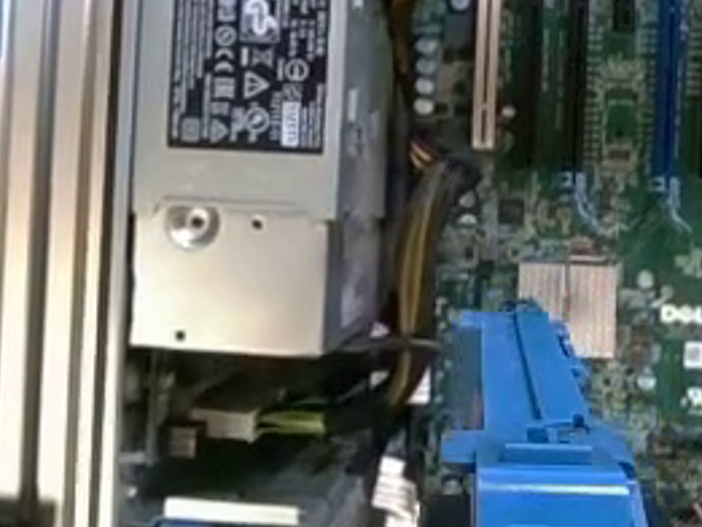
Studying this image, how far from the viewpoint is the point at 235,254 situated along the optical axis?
0.343 metres

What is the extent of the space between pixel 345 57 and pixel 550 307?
0.177 m

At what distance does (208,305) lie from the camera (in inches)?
13.57

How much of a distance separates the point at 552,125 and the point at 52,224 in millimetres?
244

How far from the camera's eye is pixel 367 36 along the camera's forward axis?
1.260 ft

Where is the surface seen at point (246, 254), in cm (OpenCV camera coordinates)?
(-3.3, -0.3, 34.3)

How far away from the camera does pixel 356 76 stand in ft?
1.203

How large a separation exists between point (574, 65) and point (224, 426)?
217 millimetres

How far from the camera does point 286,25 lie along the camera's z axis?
1.111 feet

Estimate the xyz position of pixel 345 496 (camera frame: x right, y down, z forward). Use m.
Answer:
(-0.001, 0.086, 0.397)

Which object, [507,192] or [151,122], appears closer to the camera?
[151,122]

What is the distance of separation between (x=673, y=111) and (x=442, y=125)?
4.08 inches

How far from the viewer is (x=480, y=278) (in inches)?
18.89

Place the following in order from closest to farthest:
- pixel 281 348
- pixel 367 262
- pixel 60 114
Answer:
pixel 281 348 → pixel 367 262 → pixel 60 114

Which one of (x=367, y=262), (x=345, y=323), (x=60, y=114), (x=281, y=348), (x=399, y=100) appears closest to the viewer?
(x=281, y=348)

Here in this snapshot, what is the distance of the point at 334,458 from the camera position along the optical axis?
426mm

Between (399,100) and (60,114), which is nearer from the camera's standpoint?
(399,100)

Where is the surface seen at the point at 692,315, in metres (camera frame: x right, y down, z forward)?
(0.155, 0.024, 0.468)

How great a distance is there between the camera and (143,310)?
347 mm

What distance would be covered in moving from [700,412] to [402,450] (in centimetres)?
14.2

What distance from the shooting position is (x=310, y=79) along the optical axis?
0.338 m

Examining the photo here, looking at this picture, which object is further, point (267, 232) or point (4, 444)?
point (4, 444)

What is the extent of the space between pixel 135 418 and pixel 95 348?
156 mm
